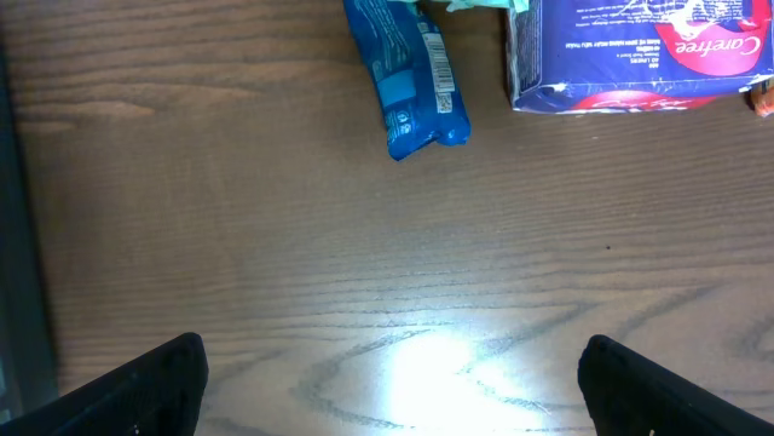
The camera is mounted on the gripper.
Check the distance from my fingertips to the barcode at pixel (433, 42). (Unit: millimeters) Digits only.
196
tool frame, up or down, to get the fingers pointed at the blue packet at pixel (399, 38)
up
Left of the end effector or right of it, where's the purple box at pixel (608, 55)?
right
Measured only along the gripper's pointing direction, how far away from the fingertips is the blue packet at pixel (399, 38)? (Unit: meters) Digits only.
0.186
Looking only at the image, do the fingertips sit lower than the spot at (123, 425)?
no
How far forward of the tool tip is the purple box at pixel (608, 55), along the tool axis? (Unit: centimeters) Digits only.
15.4
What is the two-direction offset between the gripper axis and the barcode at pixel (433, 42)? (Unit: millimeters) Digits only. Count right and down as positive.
26, -63
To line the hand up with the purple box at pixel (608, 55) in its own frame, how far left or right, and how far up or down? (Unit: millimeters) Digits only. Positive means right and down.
117, -59
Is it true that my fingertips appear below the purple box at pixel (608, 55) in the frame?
yes
